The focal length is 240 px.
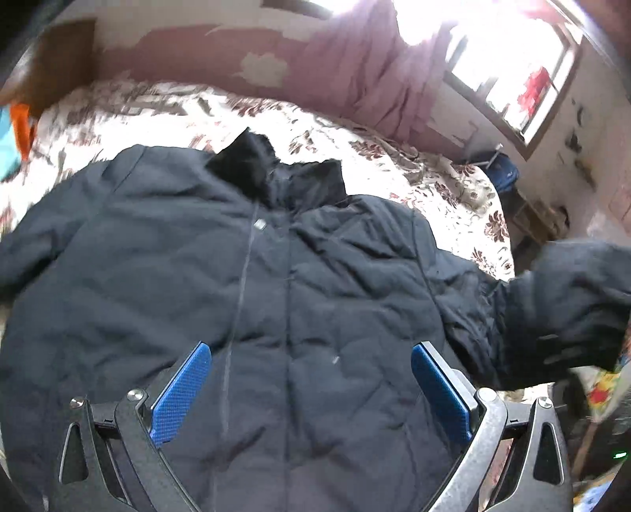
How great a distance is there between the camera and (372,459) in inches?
6.11

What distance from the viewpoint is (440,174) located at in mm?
981

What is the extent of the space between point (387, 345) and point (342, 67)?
1.09m

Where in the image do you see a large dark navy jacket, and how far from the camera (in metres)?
(276, 299), 0.255 metres

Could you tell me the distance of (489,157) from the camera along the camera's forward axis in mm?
978

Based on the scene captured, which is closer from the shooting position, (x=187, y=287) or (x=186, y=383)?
(x=186, y=383)

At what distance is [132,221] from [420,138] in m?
1.27

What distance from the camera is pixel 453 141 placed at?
1022 millimetres

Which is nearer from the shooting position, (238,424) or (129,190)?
(238,424)

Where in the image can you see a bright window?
[513, 59]

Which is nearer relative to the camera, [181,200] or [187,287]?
[187,287]

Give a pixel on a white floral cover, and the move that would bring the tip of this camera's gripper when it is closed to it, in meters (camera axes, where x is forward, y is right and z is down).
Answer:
(434, 173), offset (0.825, 0.569, -0.494)

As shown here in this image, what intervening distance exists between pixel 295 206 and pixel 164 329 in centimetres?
26.6

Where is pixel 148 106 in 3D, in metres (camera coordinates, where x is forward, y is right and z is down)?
(0.523, -0.539, -0.553)

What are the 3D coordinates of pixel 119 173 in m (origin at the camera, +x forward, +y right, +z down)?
(0.211, -0.238, -0.124)

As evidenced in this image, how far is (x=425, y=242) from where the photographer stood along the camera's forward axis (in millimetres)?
361

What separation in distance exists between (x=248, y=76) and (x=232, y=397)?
1194 mm

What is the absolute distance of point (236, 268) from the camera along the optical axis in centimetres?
25.6

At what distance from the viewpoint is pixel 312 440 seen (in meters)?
0.16

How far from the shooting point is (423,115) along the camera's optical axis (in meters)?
0.90
